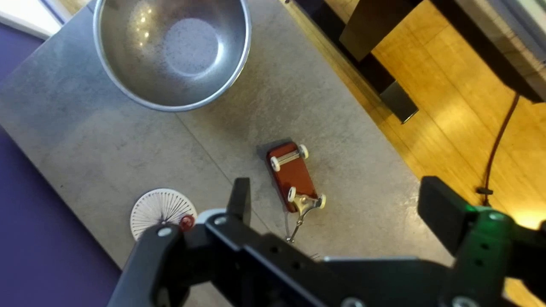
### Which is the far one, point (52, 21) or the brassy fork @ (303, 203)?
point (52, 21)

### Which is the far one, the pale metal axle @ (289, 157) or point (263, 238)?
pale metal axle @ (289, 157)

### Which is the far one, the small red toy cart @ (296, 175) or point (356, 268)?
small red toy cart @ (296, 175)

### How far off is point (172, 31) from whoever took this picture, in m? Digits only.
0.46

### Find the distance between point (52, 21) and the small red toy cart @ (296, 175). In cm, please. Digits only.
119

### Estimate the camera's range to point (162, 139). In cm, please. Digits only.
48

